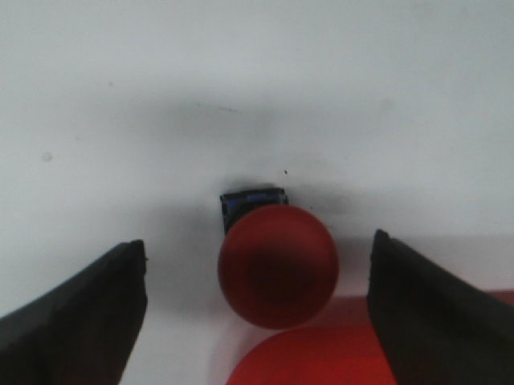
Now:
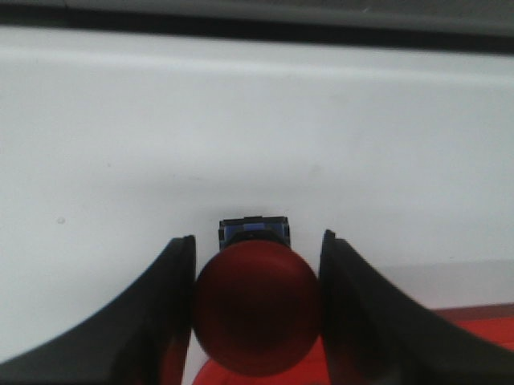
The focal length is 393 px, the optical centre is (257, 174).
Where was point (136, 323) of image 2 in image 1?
on the gripper
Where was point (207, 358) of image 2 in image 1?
[245, 333]
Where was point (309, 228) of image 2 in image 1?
[379, 181]
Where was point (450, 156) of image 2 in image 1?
out of view
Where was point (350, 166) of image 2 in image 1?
[439, 102]
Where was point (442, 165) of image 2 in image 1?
out of view
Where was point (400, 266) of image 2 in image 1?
[488, 234]
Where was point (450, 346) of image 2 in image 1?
on the gripper
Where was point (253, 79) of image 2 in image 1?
out of view
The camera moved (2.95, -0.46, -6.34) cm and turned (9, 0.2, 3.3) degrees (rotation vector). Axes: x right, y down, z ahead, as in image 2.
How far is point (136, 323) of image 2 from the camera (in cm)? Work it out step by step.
Match in image 1: it moves with the camera, so can't triangulate
Estimated depth ≈ 7.3 cm
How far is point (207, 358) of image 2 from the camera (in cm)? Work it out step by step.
Match in image 1: (245, 333)
Lens distortion: small
Without the rotation = (245, 333) rotated by (-9, -0.2, -3.3) degrees = (254, 411)
Disparity in y = 411 - 358 = 53 px
Pixels from centre = 411 - 174 = 237 px
Depth = (focal length × move down - pixels from centre × move ahead) / disparity = (393 × (-0.46) - 237 × (-6.34)) / 53 = (-180.78 - (-1502.58)) / 53 = 1321.8 / 53 = 24.9 cm
